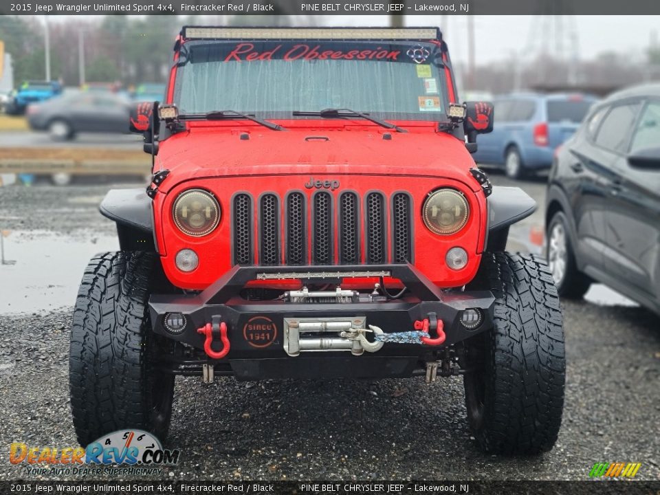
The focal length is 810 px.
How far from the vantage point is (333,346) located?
331cm

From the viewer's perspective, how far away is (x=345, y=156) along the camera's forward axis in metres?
3.74

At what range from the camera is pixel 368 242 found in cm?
349

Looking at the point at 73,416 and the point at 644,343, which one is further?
the point at 644,343

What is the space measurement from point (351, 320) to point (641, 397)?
8.08 feet

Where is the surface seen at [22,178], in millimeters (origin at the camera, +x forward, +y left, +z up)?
(5816, 2197, 494)

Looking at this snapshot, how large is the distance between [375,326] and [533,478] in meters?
1.11

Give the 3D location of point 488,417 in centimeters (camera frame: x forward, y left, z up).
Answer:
(373, -73, -78)

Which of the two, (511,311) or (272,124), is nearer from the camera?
(511,311)

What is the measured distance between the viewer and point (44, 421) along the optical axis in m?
4.07

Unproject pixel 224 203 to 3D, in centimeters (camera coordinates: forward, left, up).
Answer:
(347, 45, 19)

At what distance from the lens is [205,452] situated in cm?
385

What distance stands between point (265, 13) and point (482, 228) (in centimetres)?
567

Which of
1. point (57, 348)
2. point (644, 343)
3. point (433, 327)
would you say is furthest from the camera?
point (644, 343)

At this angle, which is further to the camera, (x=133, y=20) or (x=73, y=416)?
(x=133, y=20)

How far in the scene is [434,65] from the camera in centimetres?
485

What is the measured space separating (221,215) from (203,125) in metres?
1.19

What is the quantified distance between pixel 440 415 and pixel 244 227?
5.47 feet

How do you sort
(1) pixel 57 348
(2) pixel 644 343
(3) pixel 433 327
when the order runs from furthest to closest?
1. (2) pixel 644 343
2. (1) pixel 57 348
3. (3) pixel 433 327

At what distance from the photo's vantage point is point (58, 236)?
5.18m

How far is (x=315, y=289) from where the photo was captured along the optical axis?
3.58 meters

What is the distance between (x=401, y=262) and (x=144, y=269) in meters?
1.19

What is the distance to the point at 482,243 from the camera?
3598 mm
